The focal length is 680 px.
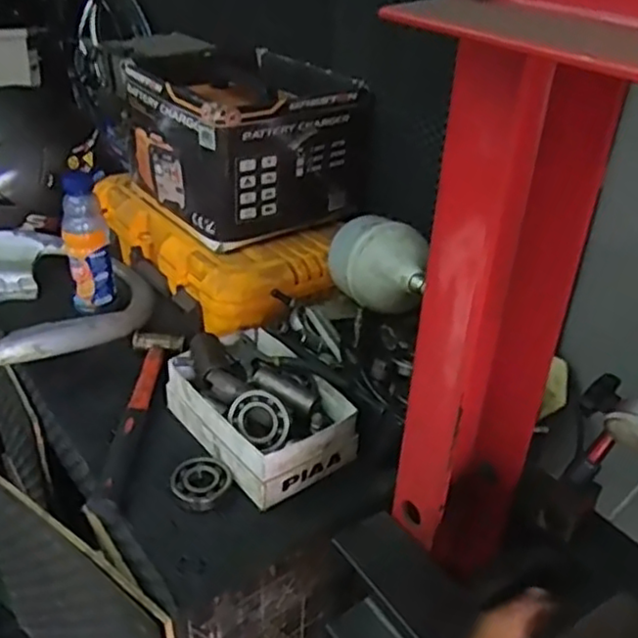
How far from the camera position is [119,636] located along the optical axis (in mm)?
746

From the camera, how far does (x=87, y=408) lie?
876mm

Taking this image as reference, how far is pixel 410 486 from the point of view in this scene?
20.72 inches

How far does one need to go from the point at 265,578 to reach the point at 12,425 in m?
0.795

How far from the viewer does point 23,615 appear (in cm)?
98.2

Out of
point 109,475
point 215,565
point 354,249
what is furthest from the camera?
point 354,249

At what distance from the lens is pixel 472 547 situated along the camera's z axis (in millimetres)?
622

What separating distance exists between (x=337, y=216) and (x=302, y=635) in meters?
0.596

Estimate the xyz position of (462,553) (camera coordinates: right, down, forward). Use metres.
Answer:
(0.134, 0.219, 0.634)

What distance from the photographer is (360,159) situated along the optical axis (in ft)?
3.383

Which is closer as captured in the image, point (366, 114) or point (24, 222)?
point (366, 114)

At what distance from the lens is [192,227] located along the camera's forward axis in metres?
0.995

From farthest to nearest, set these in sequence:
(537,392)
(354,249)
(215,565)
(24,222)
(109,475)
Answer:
(24,222), (354,249), (109,475), (215,565), (537,392)

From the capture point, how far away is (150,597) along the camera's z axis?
2.337ft

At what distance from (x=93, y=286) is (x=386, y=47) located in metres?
0.544

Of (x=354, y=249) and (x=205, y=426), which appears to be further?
(x=354, y=249)

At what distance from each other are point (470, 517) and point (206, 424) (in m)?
0.320

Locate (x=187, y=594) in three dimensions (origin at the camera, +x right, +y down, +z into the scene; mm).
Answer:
(-126, 264, 652)

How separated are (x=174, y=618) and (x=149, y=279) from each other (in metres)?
0.572

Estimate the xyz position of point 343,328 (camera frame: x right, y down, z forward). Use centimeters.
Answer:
(3.4, 1.3, 93.0)

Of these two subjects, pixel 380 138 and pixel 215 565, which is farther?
pixel 380 138

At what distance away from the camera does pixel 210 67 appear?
109.5 centimetres

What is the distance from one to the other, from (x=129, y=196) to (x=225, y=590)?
0.708 m
